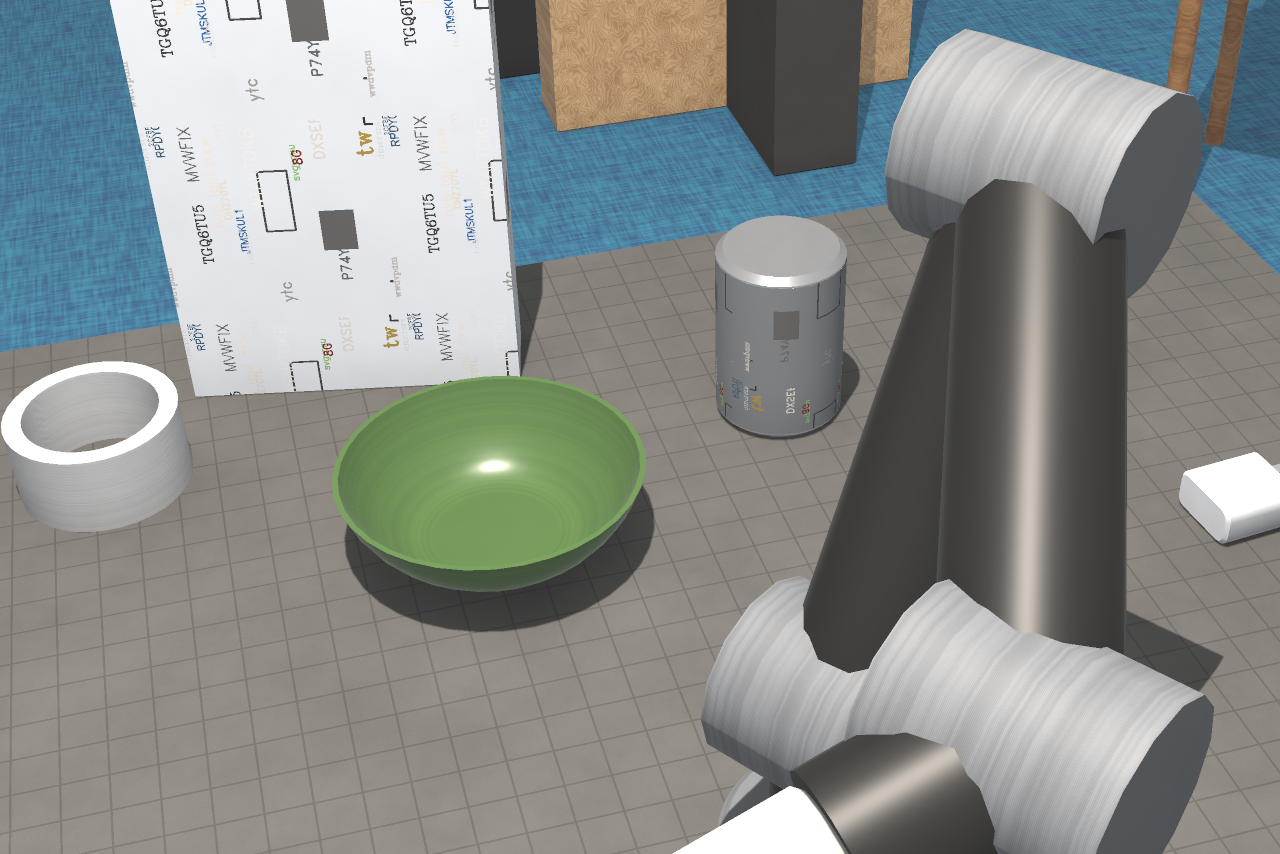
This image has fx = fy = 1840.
Q: Is the bowl @ x=489, y=481 nearer the camera than the surface at x=725, y=199 is?
A: Yes.
Q: I'd like to know the distance between the can @ x=779, y=324 and the bowl @ x=489, y=481. Use centimetres. Tell me briefly.
A: ~18.5 cm
Q: hey which is further back, the can @ x=779, y=324 or the surface at x=1181, y=846
Tell me briefly.
A: The can @ x=779, y=324.
Q: Guess how far the surface at x=1084, y=695 is from the lens. Use centimetres. Tell me briefly.
A: The camera is 55.8 cm from the surface at x=1084, y=695.
Q: Quick check: how far is the surface at x=360, y=154 from the surface at x=101, y=375, in centimetres? Tell me briefly.
A: Just about 20.1 cm.
Q: Less than 39 cm between the lens and the surface at x=471, y=581?
A: No.
Q: Estimate the camera's range to the surface at x=360, y=154. Use centimetres. Tell me briefly.
A: 102.7 cm or so.
Q: I want to know how far the surface at x=462, y=447 is from the camera. Use centimetres. Tell me briefly.
A: It's roughly 104.3 cm from the lens.
